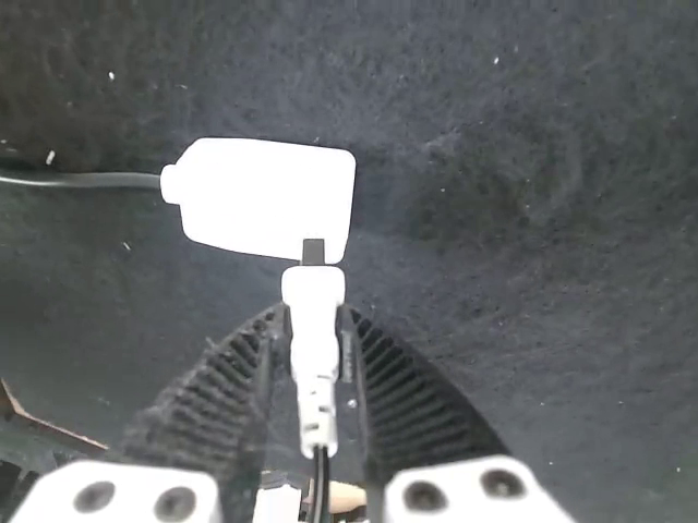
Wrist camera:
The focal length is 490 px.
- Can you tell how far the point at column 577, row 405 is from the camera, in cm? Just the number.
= 20.8
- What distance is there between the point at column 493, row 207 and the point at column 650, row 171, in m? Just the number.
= 0.045
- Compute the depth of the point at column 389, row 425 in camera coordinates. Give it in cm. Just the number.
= 9.0
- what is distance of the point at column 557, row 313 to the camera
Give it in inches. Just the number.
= 7.0
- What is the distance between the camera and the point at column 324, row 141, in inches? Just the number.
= 5.7
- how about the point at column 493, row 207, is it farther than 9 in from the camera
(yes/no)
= No
